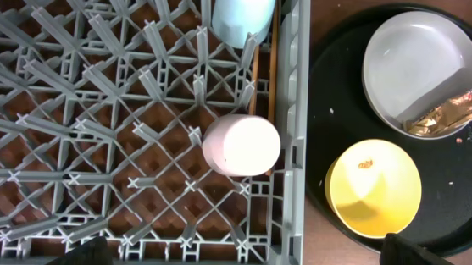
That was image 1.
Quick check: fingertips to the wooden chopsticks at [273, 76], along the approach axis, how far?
295 mm
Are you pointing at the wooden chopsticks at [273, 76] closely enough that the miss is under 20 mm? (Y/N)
N
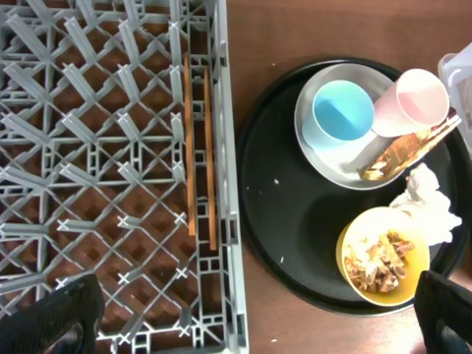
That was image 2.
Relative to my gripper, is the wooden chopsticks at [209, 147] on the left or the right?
left
